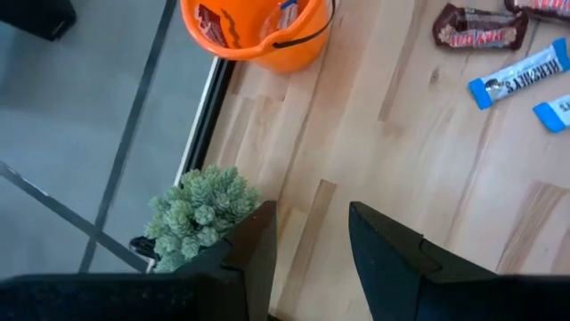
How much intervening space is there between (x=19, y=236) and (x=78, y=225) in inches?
22.50

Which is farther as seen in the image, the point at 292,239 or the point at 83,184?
the point at 83,184

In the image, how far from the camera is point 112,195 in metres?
1.642

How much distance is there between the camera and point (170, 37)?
1.565m

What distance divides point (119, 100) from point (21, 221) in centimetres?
112.2

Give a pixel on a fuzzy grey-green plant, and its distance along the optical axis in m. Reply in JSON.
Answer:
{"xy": [200, 209], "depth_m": 0.292}

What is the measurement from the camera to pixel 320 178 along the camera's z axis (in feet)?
1.272

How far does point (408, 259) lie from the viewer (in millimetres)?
65

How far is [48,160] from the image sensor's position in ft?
6.071

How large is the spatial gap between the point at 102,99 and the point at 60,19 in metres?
0.586

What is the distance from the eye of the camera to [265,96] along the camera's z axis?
1.383 feet

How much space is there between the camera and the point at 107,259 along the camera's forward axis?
162.4cm

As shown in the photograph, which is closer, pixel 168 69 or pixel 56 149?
pixel 168 69

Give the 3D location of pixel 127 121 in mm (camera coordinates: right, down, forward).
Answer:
(-912, -237, 1637)

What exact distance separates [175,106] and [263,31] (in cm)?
125.1

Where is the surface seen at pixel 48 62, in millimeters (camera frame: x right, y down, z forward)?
(-1592, -668, 1900)

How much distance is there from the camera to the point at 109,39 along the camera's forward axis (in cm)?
172.5
